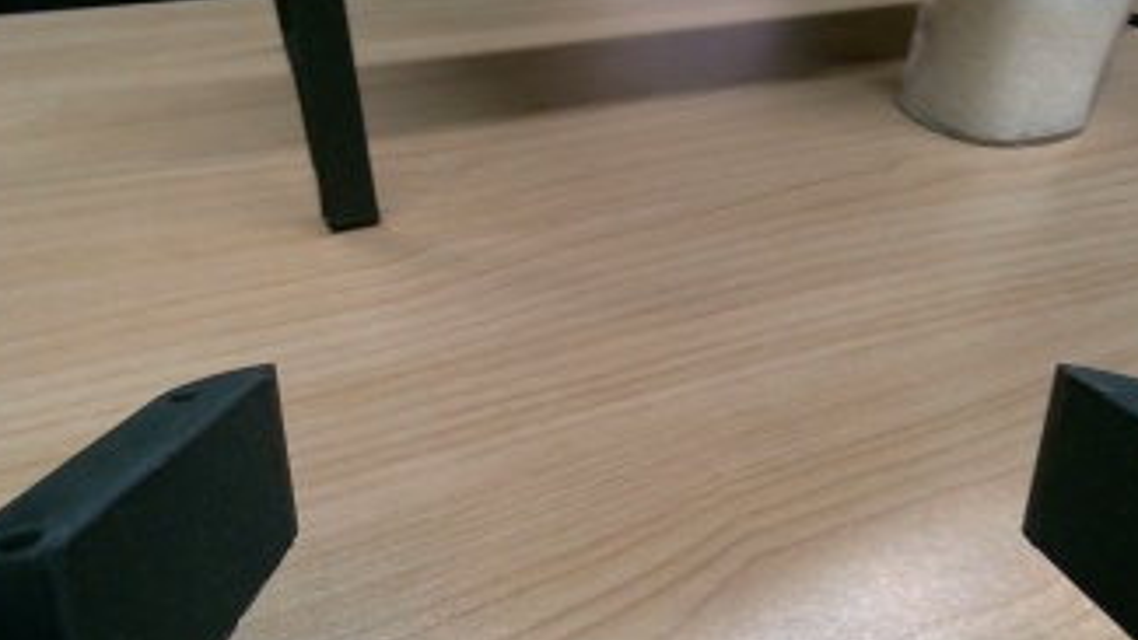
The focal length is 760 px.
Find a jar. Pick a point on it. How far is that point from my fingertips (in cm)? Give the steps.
Where the fingertips would meet: at (646, 397), depth: about 11.4 cm
Jar: at (1027, 33), depth: about 30.1 cm
Forward = object depth - fingertip depth = 30.1 - 11.4 = 18.7 cm
Right of the fingertips: about 16.8 cm
Down from the fingertips: about -13.3 cm
Straight-line distance = sqrt(forward^2 + right^2 + down^2) = sqrt(18.7^2 + 16.8^2 + (-13.3)^2) = 28.4 cm
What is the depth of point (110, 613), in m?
0.062
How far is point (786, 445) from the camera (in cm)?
19.0
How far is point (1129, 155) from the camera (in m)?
0.323
